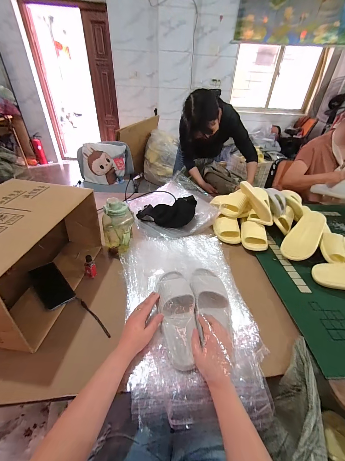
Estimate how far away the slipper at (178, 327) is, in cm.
52.0
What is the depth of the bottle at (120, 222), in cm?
71.0
